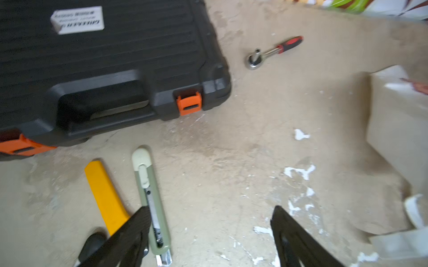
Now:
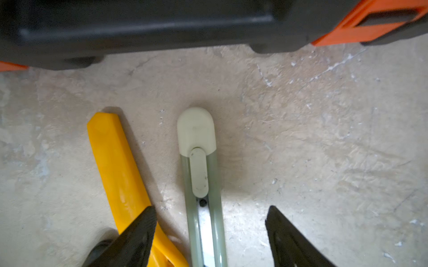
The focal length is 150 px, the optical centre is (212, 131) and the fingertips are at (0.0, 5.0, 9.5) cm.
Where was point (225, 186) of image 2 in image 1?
[160, 183]
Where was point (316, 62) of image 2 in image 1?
[191, 119]
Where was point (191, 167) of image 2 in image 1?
[139, 175]
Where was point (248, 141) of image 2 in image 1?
[168, 158]
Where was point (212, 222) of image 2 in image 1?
[154, 201]
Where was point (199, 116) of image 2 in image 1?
[141, 151]
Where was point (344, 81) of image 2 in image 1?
[204, 124]
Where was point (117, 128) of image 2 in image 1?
[101, 166]
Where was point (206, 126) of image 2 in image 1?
[145, 155]
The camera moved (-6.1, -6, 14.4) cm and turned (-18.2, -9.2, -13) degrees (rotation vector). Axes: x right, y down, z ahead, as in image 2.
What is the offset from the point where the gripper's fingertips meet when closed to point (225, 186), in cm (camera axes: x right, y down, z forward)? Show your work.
Same point in image 1: (160, 183)
Lens distortion: small
Corrected for the turn = (160, 183) rotated by (18.2, 9.2, 13) degrees = (183, 123)
Disparity in y = 123 − 186 = -63 px
Pixels from centre = 123 − 131 = -8 px
Depth = (focal length × move down − pixels from centre × move ahead) ÷ disparity = (150 × (-6) − (-8) × 14.4) ÷ (-63) = (-900 − (-115.2)) ÷ (-63) = -784.8 ÷ (-63) = 12.5 cm
Right of the camera ≈ 1.1 cm
Down from the camera ≈ 4.4 cm
Offset = (right, down, depth) − fingertips = (1.1, 4.4, 12.5) − (0.0, 5.0, 9.5) = (1.1, -0.6, 3.0) cm
Would the fingertips close on that exact spot? no
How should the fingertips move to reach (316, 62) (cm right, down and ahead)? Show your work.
Same point in image 1: (191, 119)
Lens distortion: small
Corrected for the turn = (191, 119) rotated by (18.2, 9.2, 13) degrees = (224, 67)
Disparity in x = 224 − 316 = -92 px
Pixels from centre = 224 − 212 = 12 px
Depth = (focal length × move right − pixels from centre × move ahead) ÷ disparity = (150 × (-6.1) − 12 × 14.4) ÷ (-92) = (-915 − 172.8) ÷ (-92) = -1087.8 ÷ (-92) = 11.8 cm
Right of the camera ≈ 8.2 cm
Down from the camera ≈ -5.1 cm
Offset = (right, down, depth) − fingertips = (8.2, -5.1, 11.8) − (0.0, 5.0, 9.5) = (8.2, -10.1, 2.3) cm
Would the fingertips close on that exact spot? no
